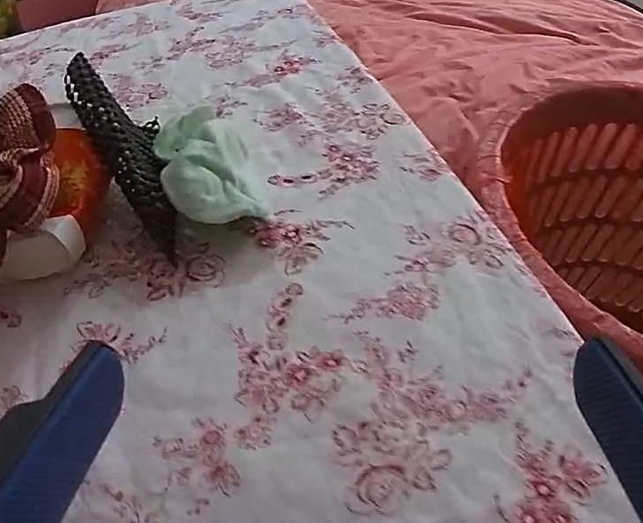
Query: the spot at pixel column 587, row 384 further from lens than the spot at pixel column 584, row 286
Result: No.
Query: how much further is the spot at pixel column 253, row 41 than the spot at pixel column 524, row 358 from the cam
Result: About 227 mm.
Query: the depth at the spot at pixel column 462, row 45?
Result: About 1015 mm.
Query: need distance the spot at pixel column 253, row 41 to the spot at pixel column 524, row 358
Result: About 338 mm.
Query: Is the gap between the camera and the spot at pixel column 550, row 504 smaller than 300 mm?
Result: Yes.
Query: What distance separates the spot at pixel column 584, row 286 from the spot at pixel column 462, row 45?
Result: About 704 mm.
